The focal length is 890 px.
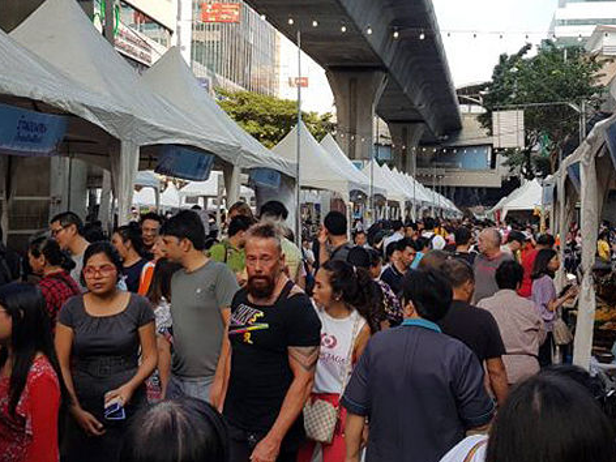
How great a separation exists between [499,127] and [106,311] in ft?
145

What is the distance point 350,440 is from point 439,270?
1.08 m

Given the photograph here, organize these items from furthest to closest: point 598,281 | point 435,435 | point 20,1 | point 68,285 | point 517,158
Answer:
point 517,158
point 20,1
point 598,281
point 68,285
point 435,435

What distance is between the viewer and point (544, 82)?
5266 centimetres

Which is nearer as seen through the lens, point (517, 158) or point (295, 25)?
point (295, 25)

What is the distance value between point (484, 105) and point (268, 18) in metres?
39.1

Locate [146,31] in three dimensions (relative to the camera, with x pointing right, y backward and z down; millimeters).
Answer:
(-9920, -54904, -12263)

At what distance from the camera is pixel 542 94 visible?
5274cm

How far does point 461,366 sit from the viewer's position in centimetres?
390

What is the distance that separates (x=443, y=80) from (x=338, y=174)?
111ft

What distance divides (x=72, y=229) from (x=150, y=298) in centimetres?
138

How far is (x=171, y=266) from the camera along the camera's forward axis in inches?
249

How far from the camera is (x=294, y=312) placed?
455 cm

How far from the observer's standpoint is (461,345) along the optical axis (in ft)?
12.9

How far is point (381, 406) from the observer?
13.0ft

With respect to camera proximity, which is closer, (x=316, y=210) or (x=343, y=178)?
(x=343, y=178)

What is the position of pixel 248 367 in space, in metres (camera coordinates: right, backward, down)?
(-0.30, -4.59, 0.70)

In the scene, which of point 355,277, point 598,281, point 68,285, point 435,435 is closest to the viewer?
point 435,435

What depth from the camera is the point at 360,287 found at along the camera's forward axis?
5.05 meters

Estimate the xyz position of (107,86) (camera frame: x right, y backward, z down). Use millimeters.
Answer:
(-2230, -9954, -1608)

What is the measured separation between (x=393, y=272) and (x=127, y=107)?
11.0 ft

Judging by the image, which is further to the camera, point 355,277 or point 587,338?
point 587,338

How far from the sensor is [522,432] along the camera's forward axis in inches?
70.4
